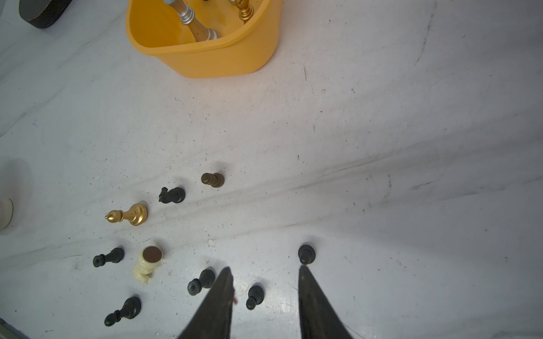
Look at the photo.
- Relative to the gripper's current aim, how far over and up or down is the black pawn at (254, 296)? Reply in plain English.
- The gripper is lined up with the black pawn at (254, 296) once it moves 1.0cm to the left and 9.1cm down.
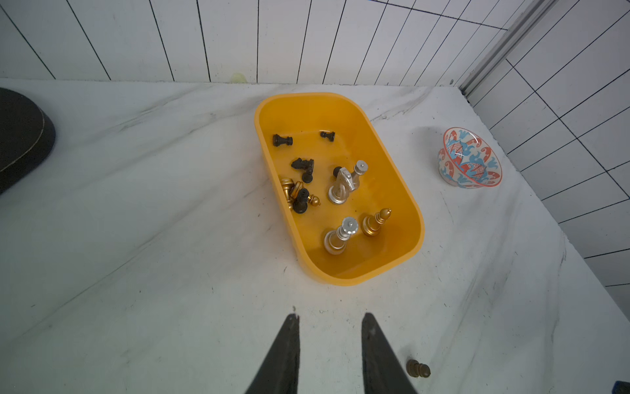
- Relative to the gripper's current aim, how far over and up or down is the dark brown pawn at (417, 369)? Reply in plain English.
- The gripper is lined up with the dark brown pawn at (417, 369) once it moves 9.9cm to the right and 17.5cm down.
